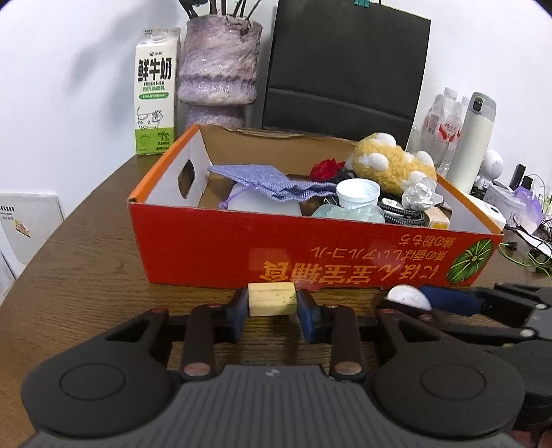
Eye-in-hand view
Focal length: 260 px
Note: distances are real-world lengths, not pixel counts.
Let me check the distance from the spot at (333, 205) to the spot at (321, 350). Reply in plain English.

Best guess: 0.121 m.

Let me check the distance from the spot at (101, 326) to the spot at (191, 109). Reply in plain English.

Best guess: 0.362 m.

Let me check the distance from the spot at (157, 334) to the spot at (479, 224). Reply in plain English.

Best guess: 0.310 m.

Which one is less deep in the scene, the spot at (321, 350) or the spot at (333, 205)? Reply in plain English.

The nearer one is the spot at (321, 350).

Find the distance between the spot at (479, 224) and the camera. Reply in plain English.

About 0.222 m.

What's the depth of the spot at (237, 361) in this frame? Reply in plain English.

0.144 m.

